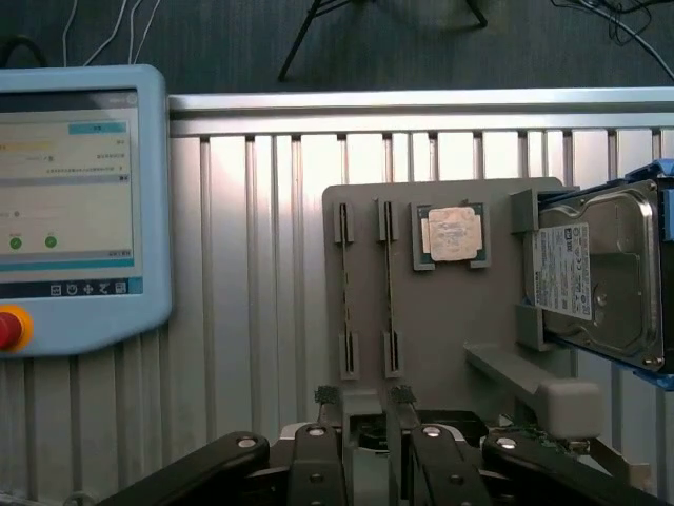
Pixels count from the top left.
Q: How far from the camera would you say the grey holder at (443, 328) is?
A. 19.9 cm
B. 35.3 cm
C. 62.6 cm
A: B
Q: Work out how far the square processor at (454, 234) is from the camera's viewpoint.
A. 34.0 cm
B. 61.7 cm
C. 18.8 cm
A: A
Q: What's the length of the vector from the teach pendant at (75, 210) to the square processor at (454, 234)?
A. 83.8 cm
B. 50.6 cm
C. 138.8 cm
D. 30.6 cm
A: D
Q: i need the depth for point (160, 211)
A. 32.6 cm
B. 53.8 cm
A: A
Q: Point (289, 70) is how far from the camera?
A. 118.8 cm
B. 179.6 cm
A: A
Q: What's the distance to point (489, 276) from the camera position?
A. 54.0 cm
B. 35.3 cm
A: B
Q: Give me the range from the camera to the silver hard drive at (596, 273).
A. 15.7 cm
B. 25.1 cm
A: B
